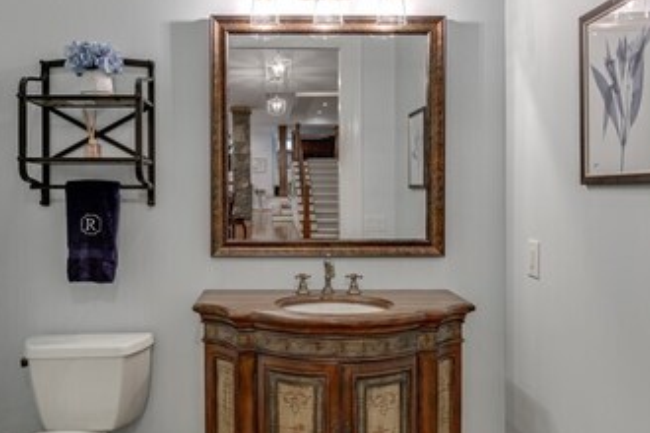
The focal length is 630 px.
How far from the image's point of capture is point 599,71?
1.83 metres

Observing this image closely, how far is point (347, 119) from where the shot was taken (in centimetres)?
250

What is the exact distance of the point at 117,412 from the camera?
7.49ft

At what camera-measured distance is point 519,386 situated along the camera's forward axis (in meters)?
2.46

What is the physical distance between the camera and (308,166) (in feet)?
8.19

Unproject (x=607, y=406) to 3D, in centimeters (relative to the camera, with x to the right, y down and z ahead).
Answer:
(77, 52, 183)

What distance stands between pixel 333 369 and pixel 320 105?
1044 mm

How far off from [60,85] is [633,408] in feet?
7.26

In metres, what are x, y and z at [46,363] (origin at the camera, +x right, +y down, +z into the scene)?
(-1.01, 0.53, 2.21)

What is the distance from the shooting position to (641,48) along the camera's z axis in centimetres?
163

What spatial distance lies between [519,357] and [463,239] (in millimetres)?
484

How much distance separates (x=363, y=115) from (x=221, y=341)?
104 centimetres

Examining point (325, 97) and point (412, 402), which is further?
point (325, 97)

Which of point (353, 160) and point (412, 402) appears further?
point (353, 160)

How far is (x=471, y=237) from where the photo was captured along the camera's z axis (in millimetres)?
2579

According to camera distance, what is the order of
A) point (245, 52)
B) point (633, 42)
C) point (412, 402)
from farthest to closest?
point (245, 52), point (412, 402), point (633, 42)

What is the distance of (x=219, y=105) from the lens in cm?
243

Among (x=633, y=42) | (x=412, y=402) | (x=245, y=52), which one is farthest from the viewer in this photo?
(x=245, y=52)

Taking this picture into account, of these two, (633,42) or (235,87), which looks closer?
(633,42)

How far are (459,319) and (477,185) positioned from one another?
24.4 inches

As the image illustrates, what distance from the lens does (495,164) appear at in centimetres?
258

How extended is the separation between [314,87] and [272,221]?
558 mm

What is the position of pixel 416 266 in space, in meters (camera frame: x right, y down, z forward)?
(0.36, 0.20, 2.56)
